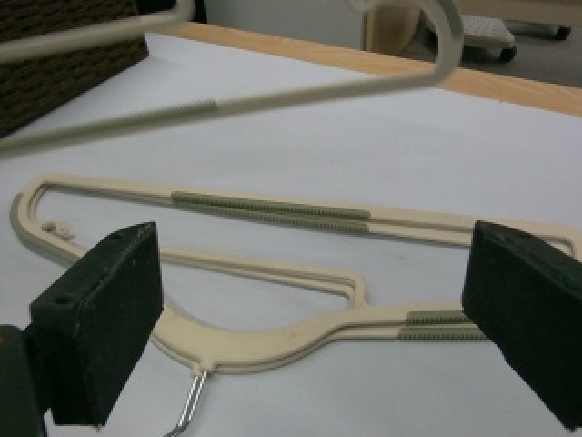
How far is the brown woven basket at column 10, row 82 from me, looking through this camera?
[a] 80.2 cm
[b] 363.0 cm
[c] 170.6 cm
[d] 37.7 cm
d
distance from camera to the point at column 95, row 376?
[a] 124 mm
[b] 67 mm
b
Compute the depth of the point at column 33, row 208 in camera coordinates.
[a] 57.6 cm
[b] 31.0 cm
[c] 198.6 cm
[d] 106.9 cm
b
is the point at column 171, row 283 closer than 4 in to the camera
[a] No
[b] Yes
a
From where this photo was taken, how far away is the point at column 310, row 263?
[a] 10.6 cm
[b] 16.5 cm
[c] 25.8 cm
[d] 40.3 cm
c
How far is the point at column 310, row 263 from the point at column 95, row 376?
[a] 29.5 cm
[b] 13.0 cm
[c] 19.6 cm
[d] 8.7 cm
c
